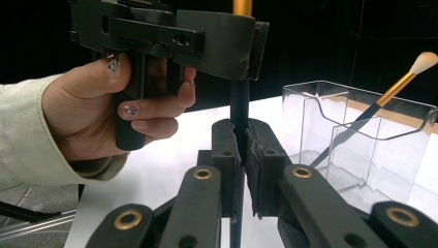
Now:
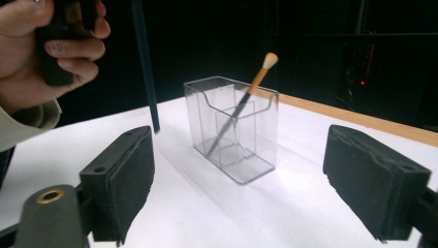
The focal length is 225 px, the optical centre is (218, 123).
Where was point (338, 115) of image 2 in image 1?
out of view
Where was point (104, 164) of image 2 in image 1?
on the gripper
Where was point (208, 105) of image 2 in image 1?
[321, 116]
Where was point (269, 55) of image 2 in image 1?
[424, 54]
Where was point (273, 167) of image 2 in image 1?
hidden
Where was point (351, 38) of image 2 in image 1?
out of view
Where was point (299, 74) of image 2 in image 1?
[379, 84]
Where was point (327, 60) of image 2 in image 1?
hidden
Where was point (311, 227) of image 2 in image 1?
out of view
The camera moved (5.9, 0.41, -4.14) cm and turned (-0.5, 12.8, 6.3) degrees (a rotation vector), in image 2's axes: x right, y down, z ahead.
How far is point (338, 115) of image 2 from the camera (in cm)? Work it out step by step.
Match in image 1: out of view, so can't triangulate
Estimated depth ~ 46.6 cm
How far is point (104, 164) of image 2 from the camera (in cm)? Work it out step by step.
Match in image 1: it moves with the camera, so can't triangulate
Estimated depth ~ 6.4 cm
